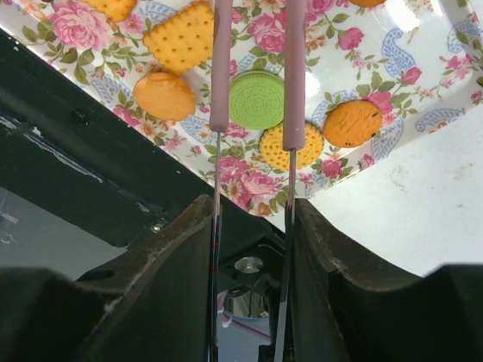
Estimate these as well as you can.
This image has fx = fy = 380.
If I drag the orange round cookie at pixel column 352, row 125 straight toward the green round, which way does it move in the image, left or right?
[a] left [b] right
[a] left
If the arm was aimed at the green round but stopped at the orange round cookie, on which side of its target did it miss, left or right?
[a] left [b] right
[b] right
